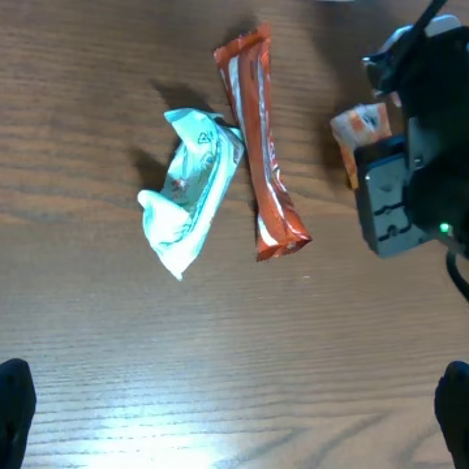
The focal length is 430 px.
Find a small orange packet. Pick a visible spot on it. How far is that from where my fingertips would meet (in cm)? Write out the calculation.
Where the fingertips would meet: at (228, 385), depth ≈ 9.5 cm
Small orange packet: at (242, 57), depth ≈ 31.6 cm
Forward = object depth - fingertip depth = 31.6 - 9.5 = 22.1 cm
Right of the fingertips ≈ 0.9 cm
Down from the fingertips ≈ -16.7 cm
Total distance = √(forward² + right² + down²) = √(22.1² + 0.9² + (-16.7)²) = 27.7 cm
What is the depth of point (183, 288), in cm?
33.1
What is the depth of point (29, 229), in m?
0.30
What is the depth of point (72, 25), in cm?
31.1
